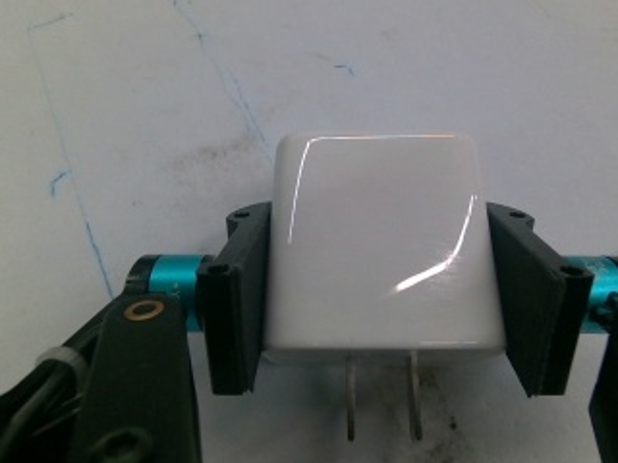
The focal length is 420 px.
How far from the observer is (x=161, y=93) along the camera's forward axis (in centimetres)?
14.0

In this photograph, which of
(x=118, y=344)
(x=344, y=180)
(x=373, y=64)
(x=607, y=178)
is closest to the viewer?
(x=118, y=344)

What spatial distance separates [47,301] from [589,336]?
0.442ft

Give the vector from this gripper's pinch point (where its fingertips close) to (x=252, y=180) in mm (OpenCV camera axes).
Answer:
(-34, -17, 14)

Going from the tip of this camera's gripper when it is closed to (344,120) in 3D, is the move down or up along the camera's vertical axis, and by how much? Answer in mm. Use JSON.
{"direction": "up", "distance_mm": 37}

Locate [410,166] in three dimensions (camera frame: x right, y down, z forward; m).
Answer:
(0.020, -0.013, 0.083)

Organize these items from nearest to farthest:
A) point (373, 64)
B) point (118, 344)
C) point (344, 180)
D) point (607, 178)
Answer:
point (118, 344) → point (344, 180) → point (607, 178) → point (373, 64)

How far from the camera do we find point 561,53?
137 mm

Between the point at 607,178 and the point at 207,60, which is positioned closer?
the point at 607,178

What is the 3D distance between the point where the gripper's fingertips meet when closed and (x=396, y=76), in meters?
0.061

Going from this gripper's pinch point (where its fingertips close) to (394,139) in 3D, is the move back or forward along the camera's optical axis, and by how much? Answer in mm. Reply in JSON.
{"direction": "back", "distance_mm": 24}

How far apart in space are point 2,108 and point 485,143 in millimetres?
154

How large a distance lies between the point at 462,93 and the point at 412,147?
0.204 feet

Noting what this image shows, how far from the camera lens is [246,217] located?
0.087m

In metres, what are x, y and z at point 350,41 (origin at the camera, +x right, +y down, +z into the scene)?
(0.015, -0.066, 0.145)

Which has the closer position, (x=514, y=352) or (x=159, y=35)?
(x=514, y=352)

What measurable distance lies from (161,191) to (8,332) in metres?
0.052

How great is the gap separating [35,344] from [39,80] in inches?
3.54

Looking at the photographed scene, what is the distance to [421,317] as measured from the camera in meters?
0.072

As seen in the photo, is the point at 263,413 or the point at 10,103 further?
the point at 10,103

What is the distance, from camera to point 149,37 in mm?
151

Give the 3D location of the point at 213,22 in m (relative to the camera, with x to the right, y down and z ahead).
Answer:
(-0.034, -0.075, 0.152)

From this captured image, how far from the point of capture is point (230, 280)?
2.56 inches

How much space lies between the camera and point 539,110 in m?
0.128

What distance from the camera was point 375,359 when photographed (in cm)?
7.8

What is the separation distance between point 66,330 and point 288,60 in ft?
0.343

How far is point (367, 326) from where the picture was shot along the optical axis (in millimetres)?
72
